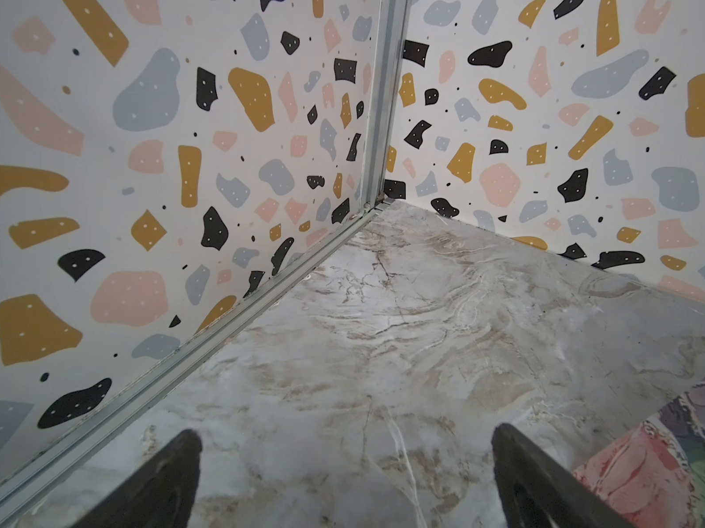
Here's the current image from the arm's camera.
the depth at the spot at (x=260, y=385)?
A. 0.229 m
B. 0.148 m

A

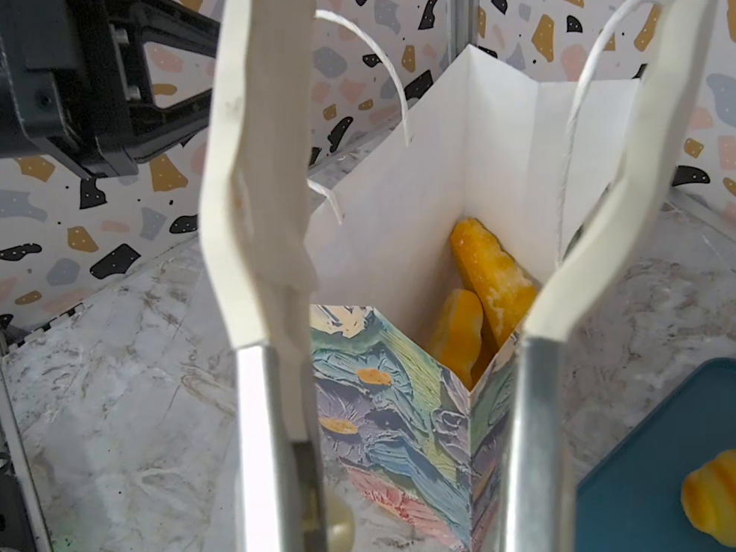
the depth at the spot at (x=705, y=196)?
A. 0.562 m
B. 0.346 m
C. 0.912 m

A

